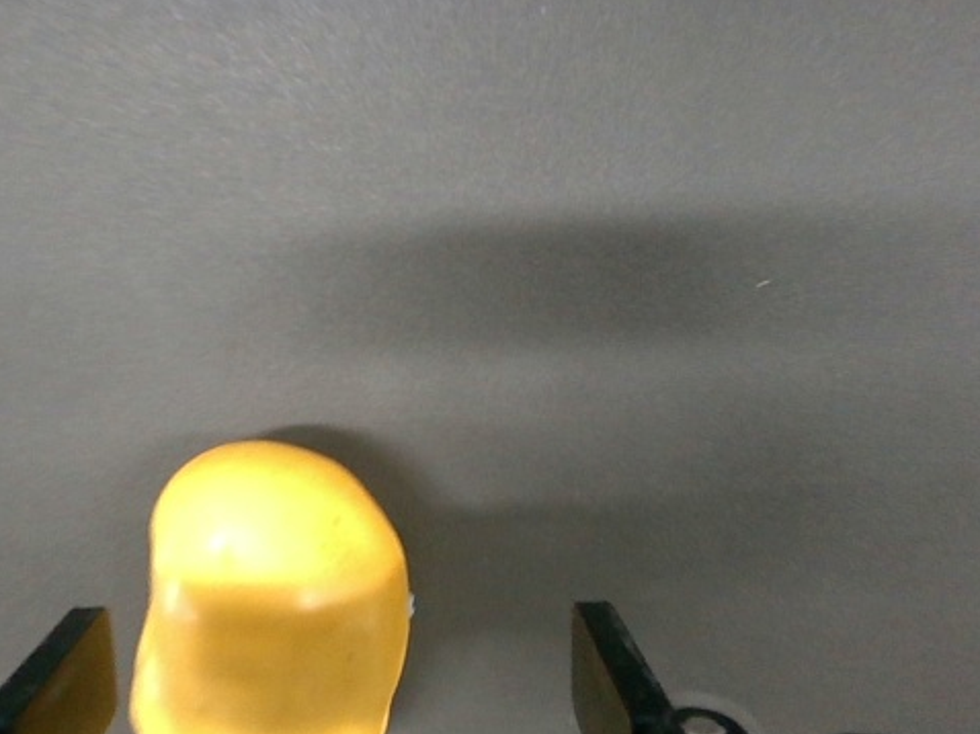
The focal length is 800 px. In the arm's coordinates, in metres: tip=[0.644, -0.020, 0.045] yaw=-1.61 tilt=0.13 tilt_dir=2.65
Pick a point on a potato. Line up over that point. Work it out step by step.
Potato: at (269, 636)
Going straight down, the gripper lands at: (351, 630)
Offset right in the picture ≈ -0.017 m
Offset up in the picture ≈ 0.000 m
Picture right, in the arm's axes = (cos(yaw), sin(yaw)) = (cos(-1.61), sin(-1.61)) = (-0.039, -0.999)
Picture up, in the arm's axes = (-sin(yaw), cos(yaw)) = (0.999, -0.039)
Move = offset right × picture right + offset up × picture up = -0.017 × (-0.039, -0.999) + 0.000 × (0.999, -0.039) = (0.001, 0.017) m
New position = tip + move = (0.644, -0.020) + (0.001, 0.017) = (0.645, -0.003) m
Length of the move = √(0.001² + 0.017²) = 0.017 m
Lined up to begin with (within 0.02 m)? 0.017 < 0.02, so yes
